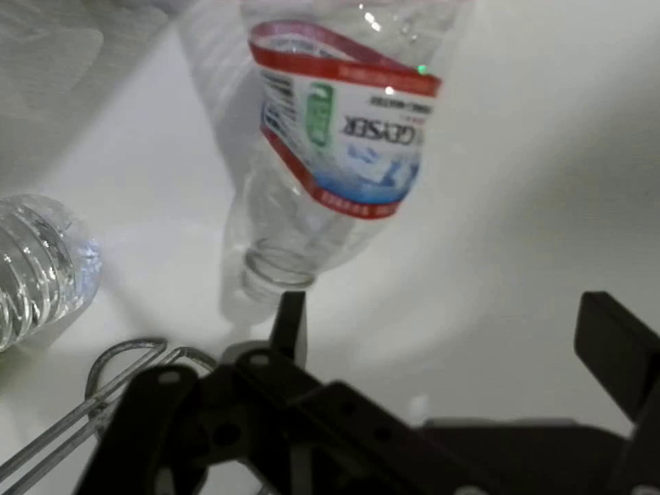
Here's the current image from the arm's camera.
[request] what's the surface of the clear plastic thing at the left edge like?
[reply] It has a row of curved ridges running around it.
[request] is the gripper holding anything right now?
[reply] No, its jaws are open with nothing between them.
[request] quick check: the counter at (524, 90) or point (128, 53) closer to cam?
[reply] The counter at (524, 90).
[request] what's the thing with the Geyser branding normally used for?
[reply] It's a bottle for holding drinking water.
